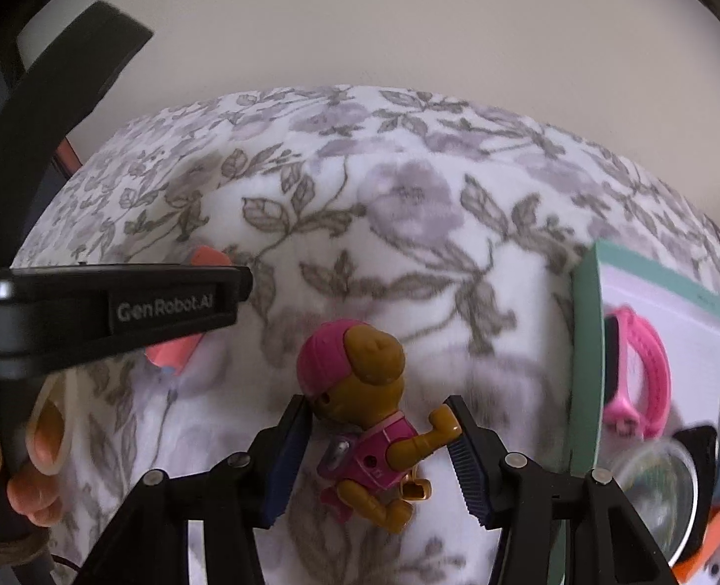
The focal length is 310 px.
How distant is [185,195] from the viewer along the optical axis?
0.752ft

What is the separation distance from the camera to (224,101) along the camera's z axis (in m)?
0.354

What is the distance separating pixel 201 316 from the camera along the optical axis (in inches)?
3.25

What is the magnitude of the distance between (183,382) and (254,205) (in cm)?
12.8

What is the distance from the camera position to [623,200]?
0.176 m

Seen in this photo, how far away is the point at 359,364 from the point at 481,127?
247 mm

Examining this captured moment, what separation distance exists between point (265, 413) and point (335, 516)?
56 mm

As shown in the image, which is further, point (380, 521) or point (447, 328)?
point (447, 328)

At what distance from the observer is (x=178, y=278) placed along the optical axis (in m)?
0.070

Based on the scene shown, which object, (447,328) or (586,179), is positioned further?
(586,179)

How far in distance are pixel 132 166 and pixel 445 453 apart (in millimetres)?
465

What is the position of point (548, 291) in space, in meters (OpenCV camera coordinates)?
(0.100, -0.003, 0.142)

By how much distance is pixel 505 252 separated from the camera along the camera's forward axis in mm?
157

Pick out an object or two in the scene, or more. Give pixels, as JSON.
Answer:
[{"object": "pink watch", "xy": [636, 369]}]

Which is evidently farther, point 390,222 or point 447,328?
point 390,222

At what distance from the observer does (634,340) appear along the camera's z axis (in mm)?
111

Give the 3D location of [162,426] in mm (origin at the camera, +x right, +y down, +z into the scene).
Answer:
(-107, 68, 127)

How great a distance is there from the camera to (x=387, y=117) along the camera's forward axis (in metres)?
0.250
